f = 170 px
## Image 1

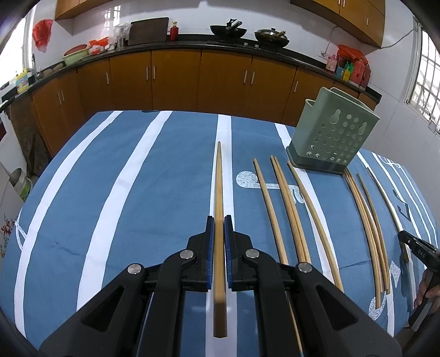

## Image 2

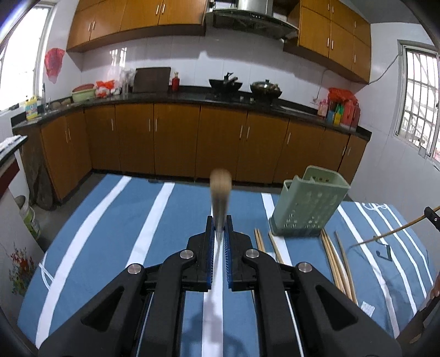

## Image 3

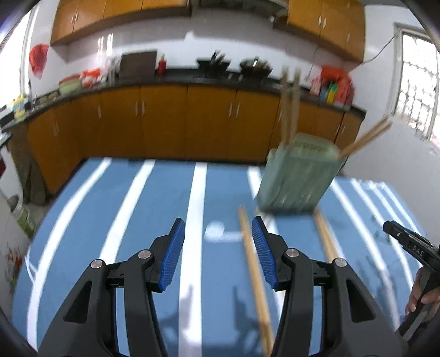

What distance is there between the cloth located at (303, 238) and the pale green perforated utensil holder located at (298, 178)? ~116 millimeters.
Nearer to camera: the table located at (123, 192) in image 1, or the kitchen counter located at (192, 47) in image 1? The table.
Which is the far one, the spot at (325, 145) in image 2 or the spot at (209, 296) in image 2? The spot at (325, 145) in image 2.
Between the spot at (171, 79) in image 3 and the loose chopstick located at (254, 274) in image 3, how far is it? ~1348 millimeters.
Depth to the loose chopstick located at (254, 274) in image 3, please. ~212 millimeters.
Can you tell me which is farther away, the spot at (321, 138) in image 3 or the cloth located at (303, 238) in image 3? The spot at (321, 138) in image 3.
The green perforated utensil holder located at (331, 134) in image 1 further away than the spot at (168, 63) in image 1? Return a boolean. False
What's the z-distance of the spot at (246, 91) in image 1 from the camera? ~1222 millimeters.
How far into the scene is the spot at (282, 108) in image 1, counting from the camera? ~1329 millimeters.
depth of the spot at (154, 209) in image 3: ~295 millimeters.
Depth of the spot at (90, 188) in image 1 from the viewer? ~185 millimeters.
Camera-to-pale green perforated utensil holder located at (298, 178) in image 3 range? ~258 millimeters.
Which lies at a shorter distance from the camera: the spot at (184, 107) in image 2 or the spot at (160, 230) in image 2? The spot at (160, 230) in image 2.
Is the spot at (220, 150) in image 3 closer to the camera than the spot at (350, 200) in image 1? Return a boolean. False
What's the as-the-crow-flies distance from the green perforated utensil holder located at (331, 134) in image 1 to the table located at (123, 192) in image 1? ~309 millimeters.
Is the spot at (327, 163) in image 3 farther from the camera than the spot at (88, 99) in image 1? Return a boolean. False
